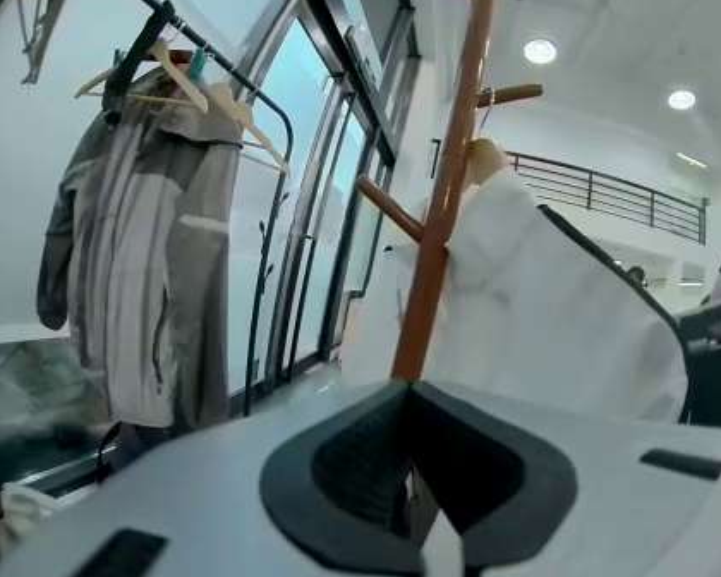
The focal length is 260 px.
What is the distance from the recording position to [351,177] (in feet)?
7.538

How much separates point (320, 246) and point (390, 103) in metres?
2.292

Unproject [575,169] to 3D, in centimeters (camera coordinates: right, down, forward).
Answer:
(372.6, -205.1, 327.7)

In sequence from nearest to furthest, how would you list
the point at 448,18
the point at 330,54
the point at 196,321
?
1. the point at 196,321
2. the point at 330,54
3. the point at 448,18

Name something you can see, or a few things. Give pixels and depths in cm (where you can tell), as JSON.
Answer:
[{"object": "rack", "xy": [448, 208], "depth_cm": 23.8}, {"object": "garment", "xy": [548, 296]}]

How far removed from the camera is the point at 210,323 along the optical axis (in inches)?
20.87

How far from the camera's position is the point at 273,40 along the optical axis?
0.905 m

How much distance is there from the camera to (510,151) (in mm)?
3675

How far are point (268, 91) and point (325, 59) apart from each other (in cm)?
59.8

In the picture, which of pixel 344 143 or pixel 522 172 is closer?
pixel 344 143

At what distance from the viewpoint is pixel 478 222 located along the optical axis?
0.210 m

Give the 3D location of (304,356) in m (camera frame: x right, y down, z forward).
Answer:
(-0.497, 0.599, 2.309)

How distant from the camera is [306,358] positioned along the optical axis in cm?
233.8

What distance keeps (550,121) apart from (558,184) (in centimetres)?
127.4

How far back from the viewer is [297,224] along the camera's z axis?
1.687m

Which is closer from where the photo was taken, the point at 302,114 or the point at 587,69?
the point at 302,114

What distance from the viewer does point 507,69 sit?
3206mm

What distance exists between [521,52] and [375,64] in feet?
11.322
